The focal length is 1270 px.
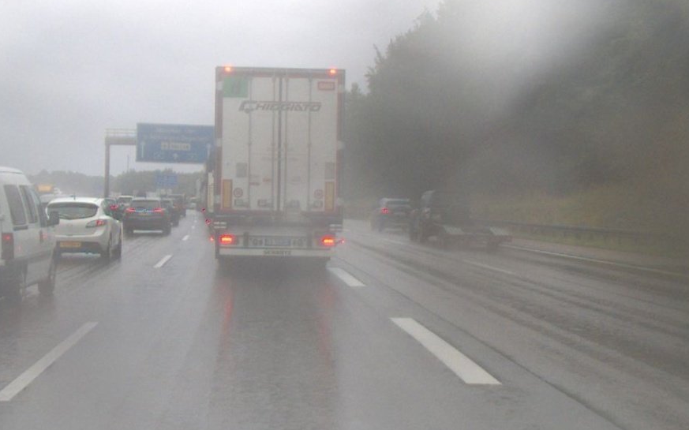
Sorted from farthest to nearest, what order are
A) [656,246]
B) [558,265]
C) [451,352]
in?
1. [656,246]
2. [558,265]
3. [451,352]

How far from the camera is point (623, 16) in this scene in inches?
2723

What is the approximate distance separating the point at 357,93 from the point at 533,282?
16.2 m

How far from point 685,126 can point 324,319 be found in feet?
122

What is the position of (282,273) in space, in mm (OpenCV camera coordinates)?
(-1229, 1107, 25267)

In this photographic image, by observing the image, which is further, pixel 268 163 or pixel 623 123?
pixel 623 123

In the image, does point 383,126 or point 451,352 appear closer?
point 451,352

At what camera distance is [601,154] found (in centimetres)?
8014

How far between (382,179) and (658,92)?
43991 mm

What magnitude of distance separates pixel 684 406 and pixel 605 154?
2837 inches

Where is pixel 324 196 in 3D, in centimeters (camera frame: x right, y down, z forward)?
(-40, -35, 2532)

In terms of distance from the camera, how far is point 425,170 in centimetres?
2525

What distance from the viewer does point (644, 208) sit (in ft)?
172

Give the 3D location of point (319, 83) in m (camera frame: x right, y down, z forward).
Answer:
(-0.51, -2.50, 25.31)

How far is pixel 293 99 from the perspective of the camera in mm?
25199

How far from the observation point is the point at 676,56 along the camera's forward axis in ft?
184

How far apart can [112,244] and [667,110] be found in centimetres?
4374

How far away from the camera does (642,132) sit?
6662 centimetres

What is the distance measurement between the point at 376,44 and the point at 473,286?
16.2 m

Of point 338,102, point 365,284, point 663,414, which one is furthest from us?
point 338,102

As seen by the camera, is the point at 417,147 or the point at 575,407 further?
the point at 417,147

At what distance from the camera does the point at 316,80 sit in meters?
25.3

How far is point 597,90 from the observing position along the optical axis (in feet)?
224
